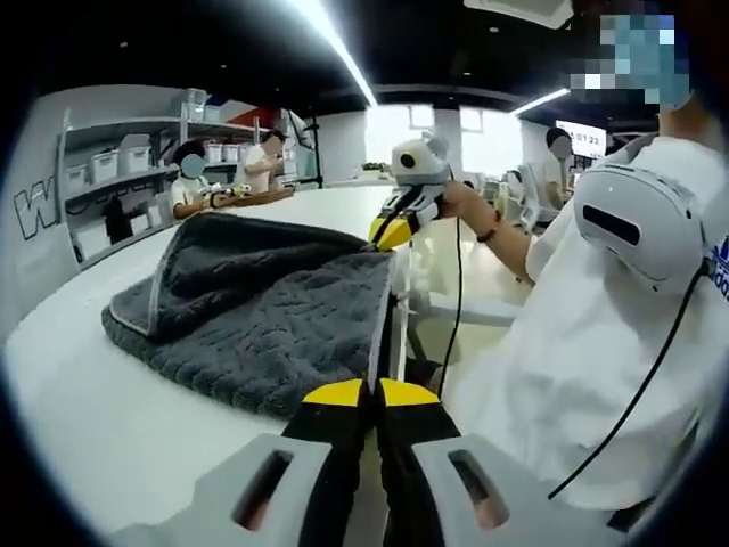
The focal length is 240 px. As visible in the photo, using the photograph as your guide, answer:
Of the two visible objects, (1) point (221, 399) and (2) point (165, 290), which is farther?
(2) point (165, 290)

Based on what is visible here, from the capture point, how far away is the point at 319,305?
192 millimetres

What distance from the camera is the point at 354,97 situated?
168.80 inches

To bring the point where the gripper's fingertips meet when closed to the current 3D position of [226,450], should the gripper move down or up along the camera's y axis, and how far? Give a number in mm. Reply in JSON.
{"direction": "down", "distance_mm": 47}

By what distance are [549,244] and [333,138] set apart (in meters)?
6.027

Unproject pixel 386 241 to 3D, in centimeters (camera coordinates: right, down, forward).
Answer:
(2.2, -4.1, 29.9)

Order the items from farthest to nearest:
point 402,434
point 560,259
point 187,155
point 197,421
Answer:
point 187,155 → point 560,259 → point 197,421 → point 402,434

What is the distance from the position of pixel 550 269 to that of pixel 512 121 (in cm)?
672.8

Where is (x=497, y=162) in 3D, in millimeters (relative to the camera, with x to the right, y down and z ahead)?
(3239, -2816, 4985)

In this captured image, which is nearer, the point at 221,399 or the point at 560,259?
the point at 221,399

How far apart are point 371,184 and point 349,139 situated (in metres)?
3.078

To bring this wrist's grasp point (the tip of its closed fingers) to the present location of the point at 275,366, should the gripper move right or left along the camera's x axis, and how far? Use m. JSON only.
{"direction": "left", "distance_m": 0.056}

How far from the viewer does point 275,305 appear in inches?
7.65

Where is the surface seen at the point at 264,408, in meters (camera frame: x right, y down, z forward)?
(-0.062, 0.080, 0.117)

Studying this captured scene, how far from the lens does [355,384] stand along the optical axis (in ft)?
0.338

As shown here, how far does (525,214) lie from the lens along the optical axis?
1.713 meters

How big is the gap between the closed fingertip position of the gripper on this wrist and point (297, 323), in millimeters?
72

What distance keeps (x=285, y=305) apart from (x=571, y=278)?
0.267m

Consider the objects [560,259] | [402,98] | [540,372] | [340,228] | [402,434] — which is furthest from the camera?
[402,98]

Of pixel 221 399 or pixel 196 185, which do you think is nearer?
pixel 221 399

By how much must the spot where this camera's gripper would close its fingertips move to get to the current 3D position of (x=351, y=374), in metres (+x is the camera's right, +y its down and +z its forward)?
(-0.008, 0.009, 0.010)

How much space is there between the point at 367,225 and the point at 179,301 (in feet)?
1.395

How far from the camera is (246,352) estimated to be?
14.5 cm

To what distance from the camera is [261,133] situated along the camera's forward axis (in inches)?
126.67

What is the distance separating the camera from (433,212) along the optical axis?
0.319m

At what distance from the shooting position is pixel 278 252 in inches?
8.98
